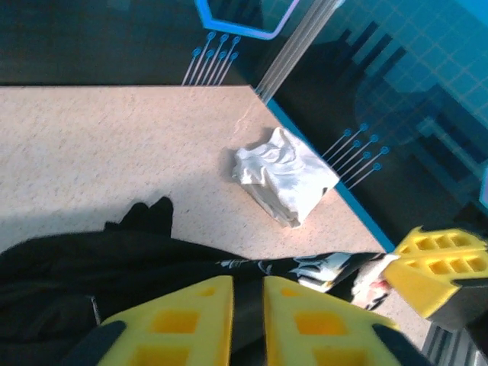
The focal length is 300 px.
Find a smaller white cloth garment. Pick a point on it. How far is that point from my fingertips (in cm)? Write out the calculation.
Where the fingertips would meet: at (247, 291), depth ≈ 9.3 cm
Smaller white cloth garment: at (282, 173), depth ≈ 57.1 cm
Forward = object depth - fingertip depth = 57.1 - 9.3 = 47.8 cm
Right of the fingertips ≈ 7.3 cm
Down from the fingertips ≈ -5.2 cm
Straight-line distance = √(forward² + right² + down²) = √(47.8² + 7.3² + (-5.2)²) = 48.6 cm
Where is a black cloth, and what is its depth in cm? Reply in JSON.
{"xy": [65, 282], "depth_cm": 27.1}
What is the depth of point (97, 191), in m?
0.406
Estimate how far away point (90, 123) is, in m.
0.469
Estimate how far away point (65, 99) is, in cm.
47.2
